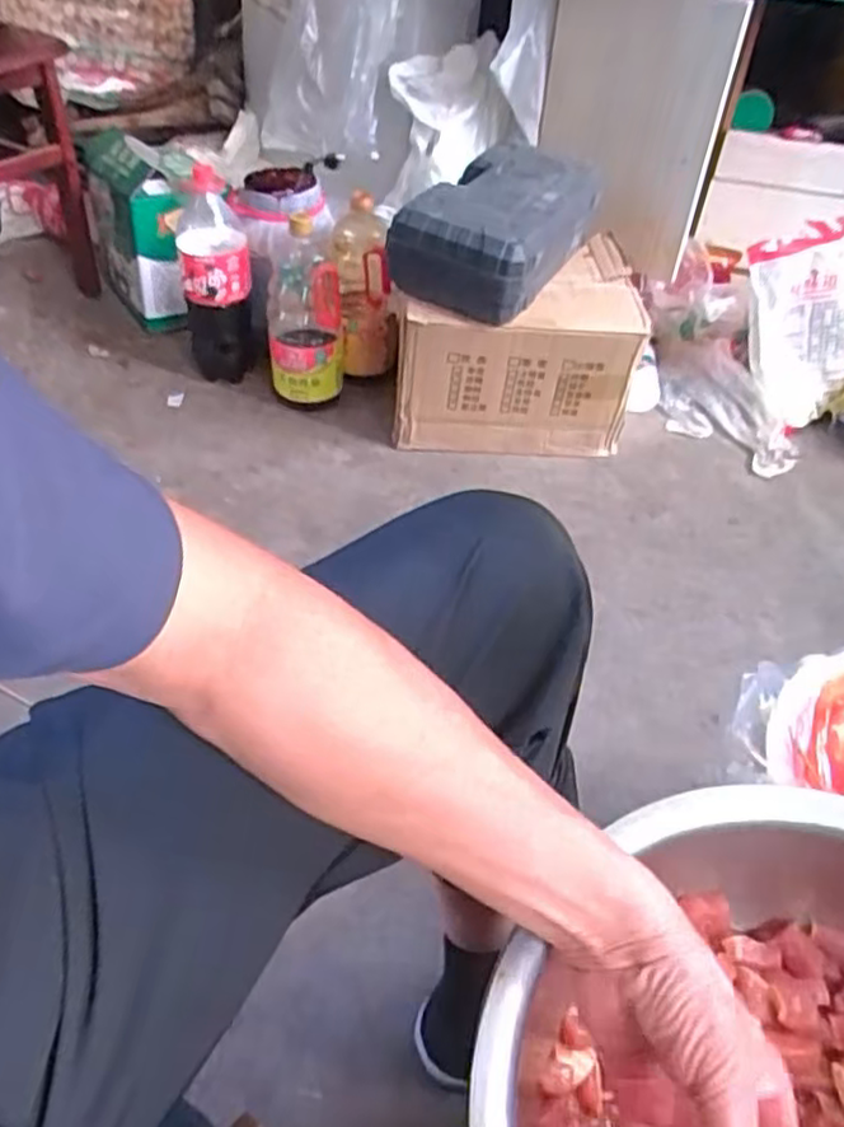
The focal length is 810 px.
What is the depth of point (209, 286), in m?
1.182
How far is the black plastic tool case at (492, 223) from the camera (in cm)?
108.7
